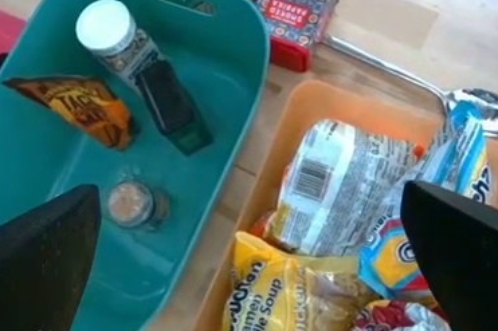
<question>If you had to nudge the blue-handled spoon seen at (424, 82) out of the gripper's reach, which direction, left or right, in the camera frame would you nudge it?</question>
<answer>Right.</answer>
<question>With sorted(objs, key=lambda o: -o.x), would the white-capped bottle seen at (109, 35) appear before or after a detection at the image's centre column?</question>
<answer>After.</answer>
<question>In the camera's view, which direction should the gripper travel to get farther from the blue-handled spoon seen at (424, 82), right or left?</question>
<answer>Left.</answer>
